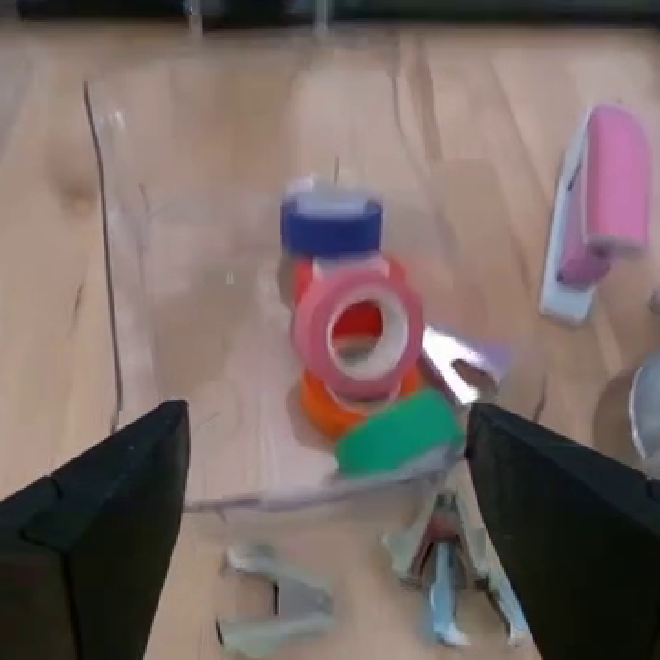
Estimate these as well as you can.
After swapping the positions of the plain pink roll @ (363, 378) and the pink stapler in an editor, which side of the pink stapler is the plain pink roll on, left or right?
Right
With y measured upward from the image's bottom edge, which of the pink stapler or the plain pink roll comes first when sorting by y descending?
The pink stapler
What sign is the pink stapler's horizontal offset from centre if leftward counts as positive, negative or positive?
Negative
